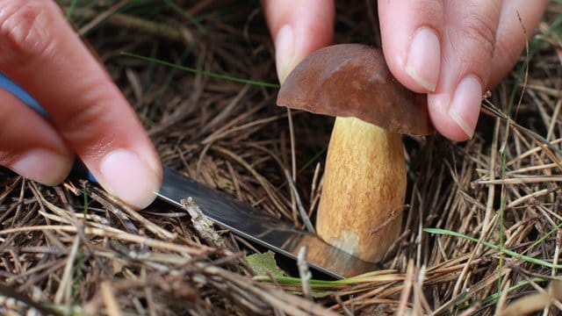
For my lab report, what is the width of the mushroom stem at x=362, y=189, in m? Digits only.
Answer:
0.020
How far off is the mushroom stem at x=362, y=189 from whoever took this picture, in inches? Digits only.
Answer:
8.0
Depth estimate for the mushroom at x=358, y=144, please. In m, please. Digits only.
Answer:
0.201
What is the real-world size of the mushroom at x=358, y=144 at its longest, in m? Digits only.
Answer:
0.053
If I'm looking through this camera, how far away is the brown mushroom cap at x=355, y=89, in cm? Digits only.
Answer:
17.9
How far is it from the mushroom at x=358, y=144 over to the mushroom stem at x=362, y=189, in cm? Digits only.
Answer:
1.1
